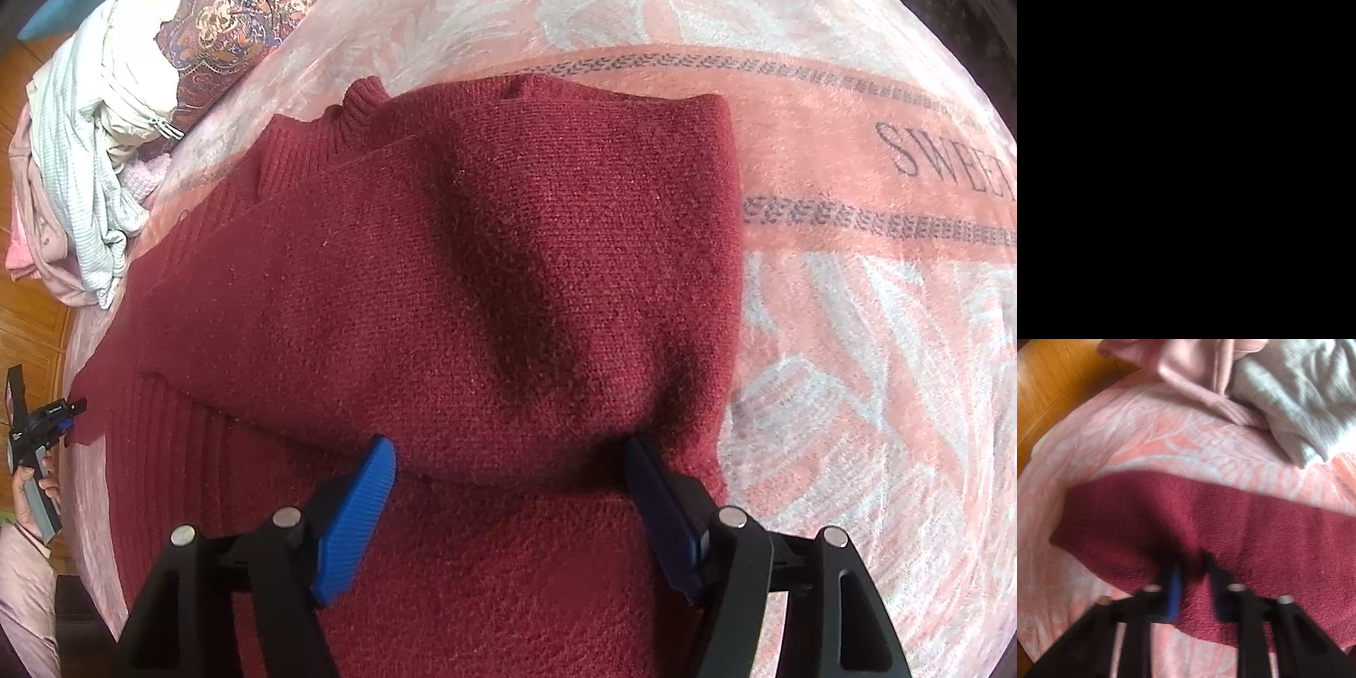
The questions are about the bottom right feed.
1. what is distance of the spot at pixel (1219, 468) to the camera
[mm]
~151 mm
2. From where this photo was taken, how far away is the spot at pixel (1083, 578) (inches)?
~5 in
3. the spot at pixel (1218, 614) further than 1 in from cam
yes
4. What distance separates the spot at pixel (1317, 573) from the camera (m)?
~0.10 m
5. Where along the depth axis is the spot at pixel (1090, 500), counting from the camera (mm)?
~140 mm
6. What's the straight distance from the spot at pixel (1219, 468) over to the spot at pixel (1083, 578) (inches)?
~7 in
